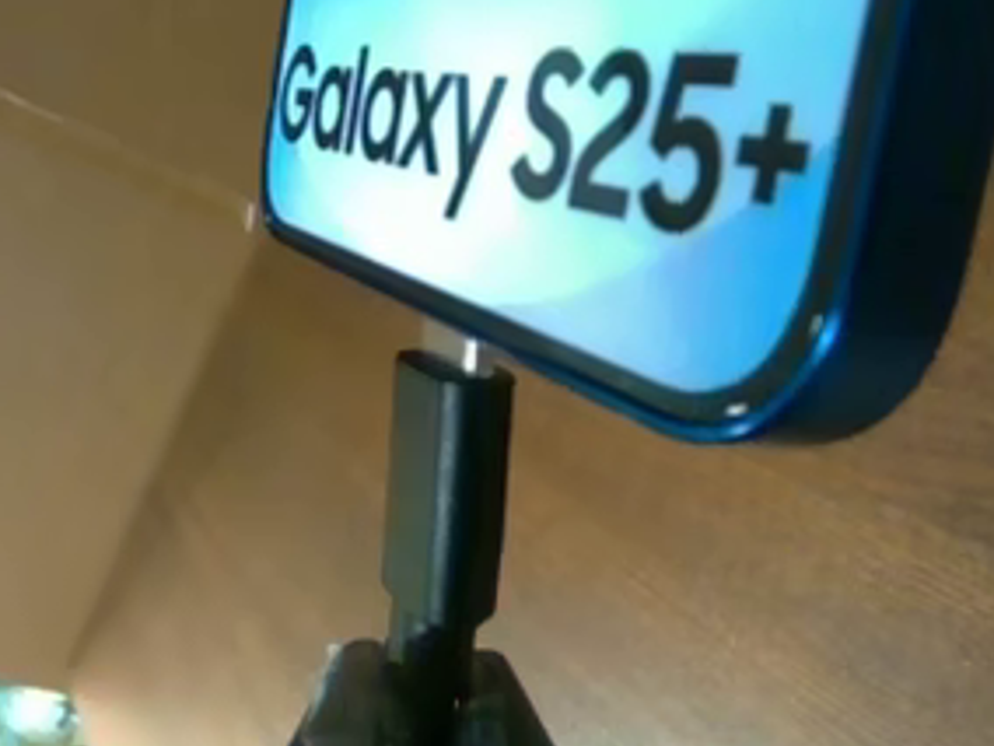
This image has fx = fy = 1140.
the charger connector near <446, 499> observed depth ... 0.09 m
